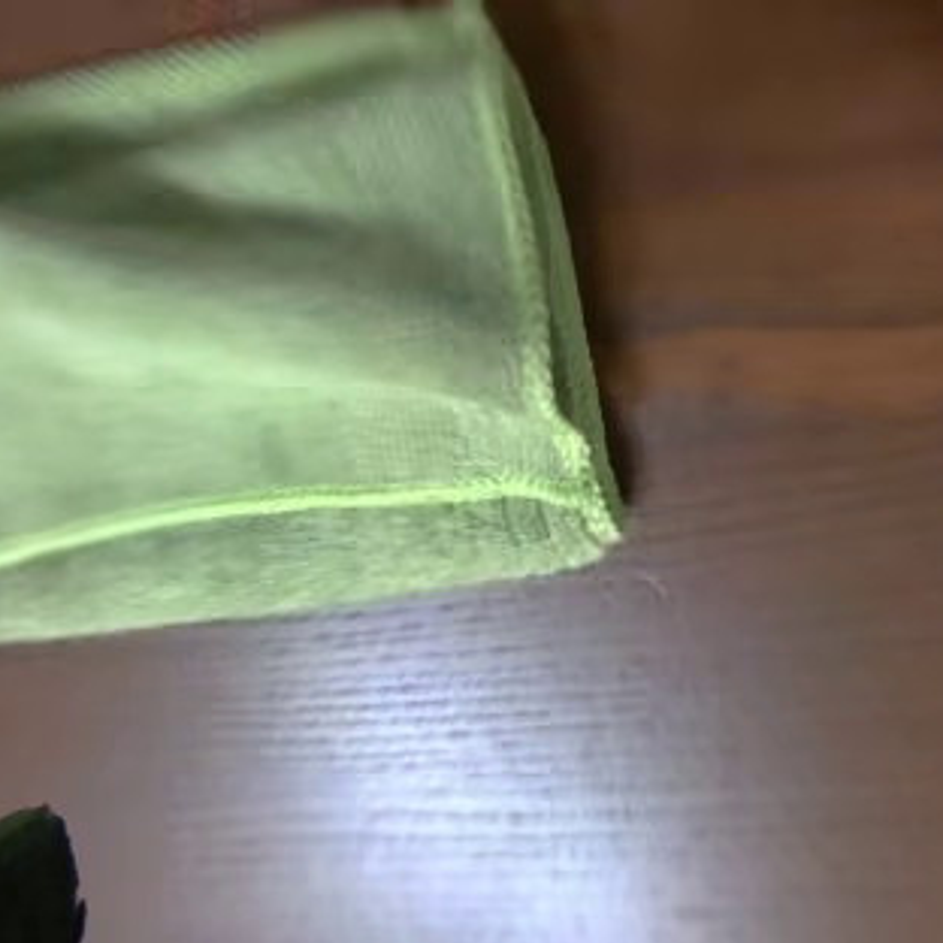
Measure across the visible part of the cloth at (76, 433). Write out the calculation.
True size: about 11.4 cm
Opposite edges: (24, 86), (107, 630)
Apparent size = sqrt((107 - 24)^2 + (630 - 86)^2) = 550 px
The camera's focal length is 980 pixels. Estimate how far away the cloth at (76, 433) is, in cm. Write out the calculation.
Depth = focal length * true size / apparent size = 980 * 11.4 / 550 = 20.3 cm
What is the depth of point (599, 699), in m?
0.210
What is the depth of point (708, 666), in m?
0.206
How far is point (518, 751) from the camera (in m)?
0.216
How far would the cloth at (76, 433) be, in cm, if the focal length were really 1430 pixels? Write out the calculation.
Depth = focal length * true size / apparent size = 1430 * 11.4 / 550 = 29.6 cm
